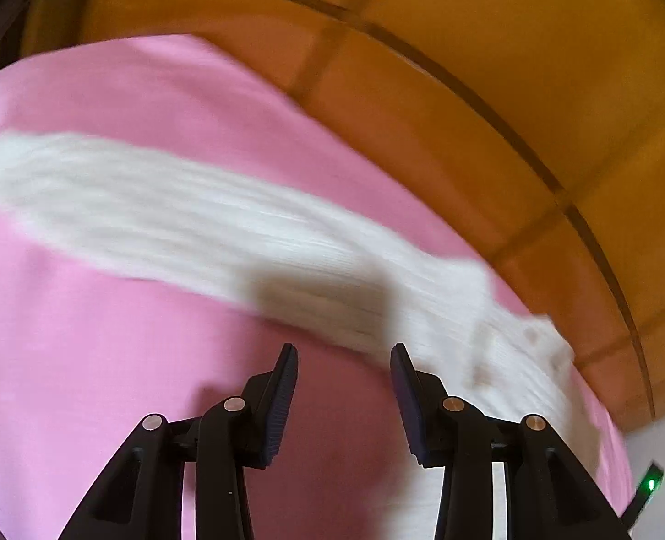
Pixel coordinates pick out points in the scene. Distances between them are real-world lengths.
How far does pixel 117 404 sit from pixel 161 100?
27.3 cm

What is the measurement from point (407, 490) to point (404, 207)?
29.6cm

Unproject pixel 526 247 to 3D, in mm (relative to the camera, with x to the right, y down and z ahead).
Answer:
(306, -39, 371)

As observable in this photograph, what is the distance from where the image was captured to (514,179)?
12.67 inches

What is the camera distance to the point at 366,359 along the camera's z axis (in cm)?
17.3

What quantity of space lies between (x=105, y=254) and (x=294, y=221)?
131 millimetres

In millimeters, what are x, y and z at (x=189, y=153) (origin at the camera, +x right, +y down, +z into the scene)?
(-116, -96, 196)

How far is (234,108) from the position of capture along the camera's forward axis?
0.268 meters

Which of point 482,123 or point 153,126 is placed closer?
point 153,126

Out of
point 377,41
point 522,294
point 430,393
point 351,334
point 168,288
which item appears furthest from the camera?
point 522,294

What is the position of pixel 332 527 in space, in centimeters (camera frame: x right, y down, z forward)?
(-0.2, 13.4, 10.2)

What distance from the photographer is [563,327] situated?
42.0 centimetres

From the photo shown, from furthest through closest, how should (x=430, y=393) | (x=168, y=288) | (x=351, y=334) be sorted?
1. (x=351, y=334)
2. (x=168, y=288)
3. (x=430, y=393)

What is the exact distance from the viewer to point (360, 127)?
363mm

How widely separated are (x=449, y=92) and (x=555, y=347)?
390 mm

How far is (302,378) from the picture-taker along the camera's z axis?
146 millimetres

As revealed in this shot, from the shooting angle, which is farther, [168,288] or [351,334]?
[351,334]

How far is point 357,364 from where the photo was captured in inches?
6.59

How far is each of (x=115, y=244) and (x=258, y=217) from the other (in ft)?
0.326

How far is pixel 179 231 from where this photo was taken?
0.154 metres

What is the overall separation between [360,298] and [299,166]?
0.483 ft

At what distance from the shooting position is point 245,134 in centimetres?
25.0

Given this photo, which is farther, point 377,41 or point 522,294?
point 522,294
